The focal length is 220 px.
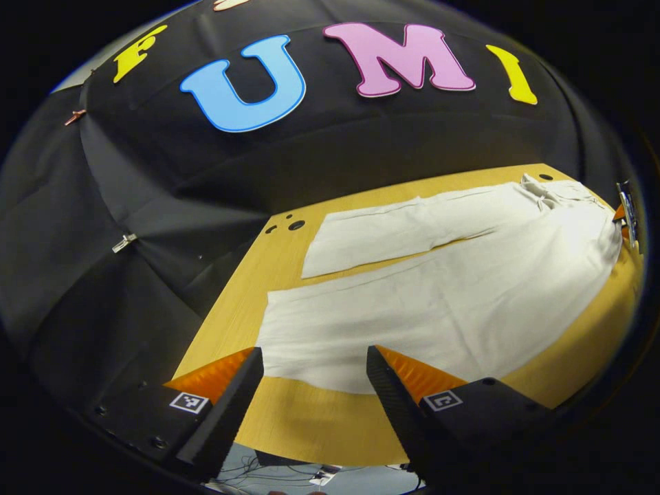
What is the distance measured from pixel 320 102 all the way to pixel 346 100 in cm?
6.1

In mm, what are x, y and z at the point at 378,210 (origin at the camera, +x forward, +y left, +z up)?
(541, -124, 108)

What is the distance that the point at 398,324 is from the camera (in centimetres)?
26.1

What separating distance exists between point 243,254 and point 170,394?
2.612 ft

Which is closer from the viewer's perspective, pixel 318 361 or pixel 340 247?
pixel 318 361

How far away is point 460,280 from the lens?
0.28 metres

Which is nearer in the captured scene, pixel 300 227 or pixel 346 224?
pixel 346 224

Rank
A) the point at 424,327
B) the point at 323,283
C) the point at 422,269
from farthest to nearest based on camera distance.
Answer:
the point at 323,283 → the point at 422,269 → the point at 424,327

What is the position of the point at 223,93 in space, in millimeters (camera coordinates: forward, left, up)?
(376, 259, 448)

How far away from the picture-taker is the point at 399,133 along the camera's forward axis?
19.04 inches

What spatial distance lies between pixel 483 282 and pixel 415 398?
257 millimetres

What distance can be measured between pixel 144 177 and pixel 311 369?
81.3 centimetres

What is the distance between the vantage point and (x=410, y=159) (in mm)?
550

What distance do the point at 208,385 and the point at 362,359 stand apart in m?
0.20

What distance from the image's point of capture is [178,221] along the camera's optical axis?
63.4cm

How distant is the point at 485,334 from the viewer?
0.636ft

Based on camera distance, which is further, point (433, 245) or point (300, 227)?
point (300, 227)

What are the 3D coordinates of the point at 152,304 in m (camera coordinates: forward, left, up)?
(0.561, 0.619, -0.228)

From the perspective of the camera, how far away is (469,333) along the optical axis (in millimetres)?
206

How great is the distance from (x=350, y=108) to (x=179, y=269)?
0.80 metres

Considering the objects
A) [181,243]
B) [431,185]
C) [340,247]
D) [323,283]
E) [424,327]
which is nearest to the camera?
[424,327]

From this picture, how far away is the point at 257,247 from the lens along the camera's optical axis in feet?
2.01

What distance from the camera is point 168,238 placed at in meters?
0.63
